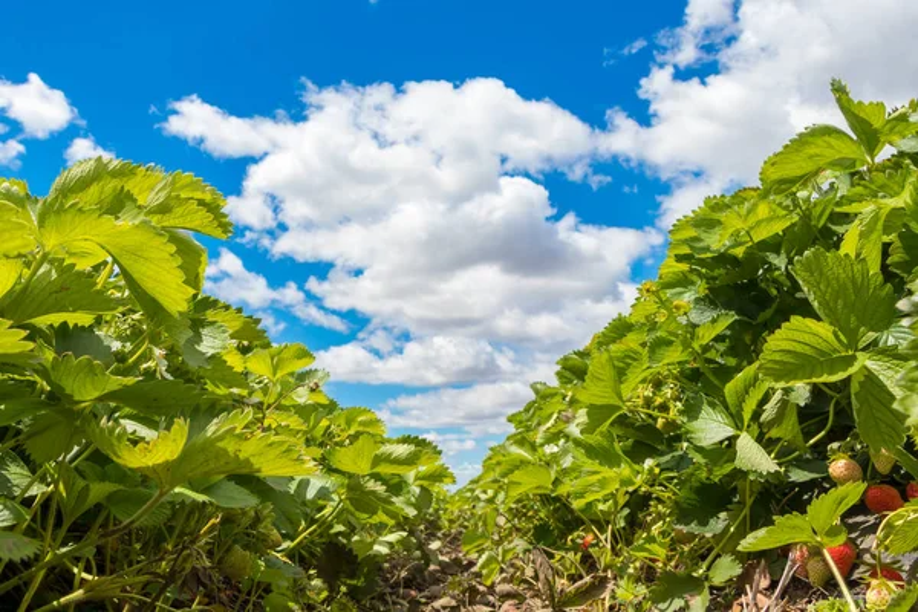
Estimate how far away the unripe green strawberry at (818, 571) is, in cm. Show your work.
Endpoints: (818, 556), (818, 587)
Physical size ≈ 2.6 cm
Size in the image = 587 - 556 = 31 px
Focal length ≈ 760 px
Distance from the camera = focal length * physical size / size in the image = 760 * 2.6 / 31 = 63.7 cm
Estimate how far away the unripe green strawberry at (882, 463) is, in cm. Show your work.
Endpoints: (883, 448), (883, 475)
Physical size ≈ 2.2 cm
Size in the image = 475 - 448 = 27 px
Distance from the camera = focal length * physical size / size in the image = 760 * 2.2 / 27 = 61.9 cm
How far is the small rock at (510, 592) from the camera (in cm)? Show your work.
Endpoints: (494, 591), (521, 592)
Physical size ≈ 4.0 cm
Size in the image = sqrt((521 - 494)^2 + (592 - 591)^2) = 27 px
Distance from the camera = focal length * physical size / size in the image = 760 * 4.0 / 27 = 112.6 cm
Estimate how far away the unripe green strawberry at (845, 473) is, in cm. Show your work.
Endpoints: (827, 471), (862, 471)
Physical size ≈ 2.9 cm
Size in the image = 862 - 827 = 35 px
Distance from the camera = focal length * physical size / size in the image = 760 * 2.9 / 35 = 63.0 cm
